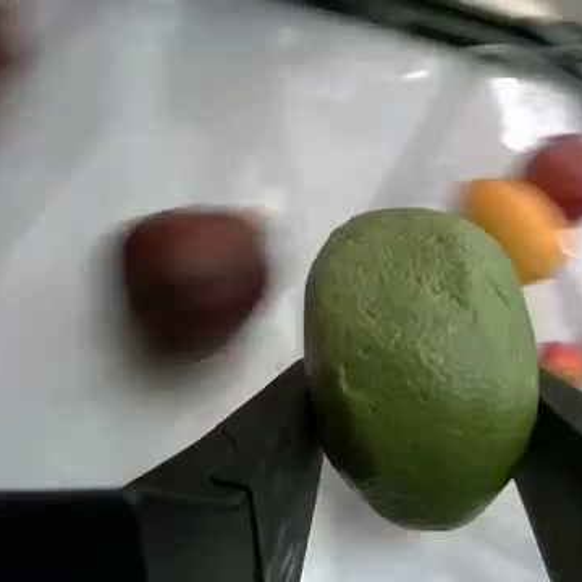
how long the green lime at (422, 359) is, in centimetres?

Approximately 5.3 centimetres

